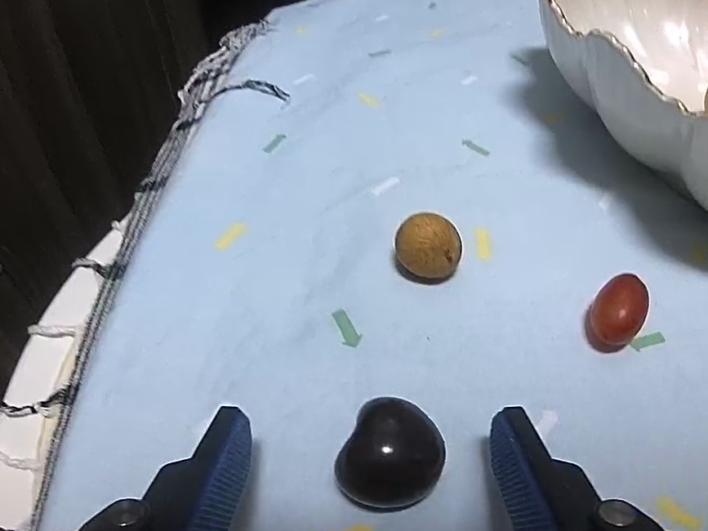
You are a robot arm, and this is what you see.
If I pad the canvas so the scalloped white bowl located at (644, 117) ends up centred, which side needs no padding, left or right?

Left

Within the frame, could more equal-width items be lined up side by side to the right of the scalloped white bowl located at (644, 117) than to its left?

No

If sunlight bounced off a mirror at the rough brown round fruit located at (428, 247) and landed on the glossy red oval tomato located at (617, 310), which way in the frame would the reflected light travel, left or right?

Right

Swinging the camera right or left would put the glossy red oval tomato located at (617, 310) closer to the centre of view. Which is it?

Right

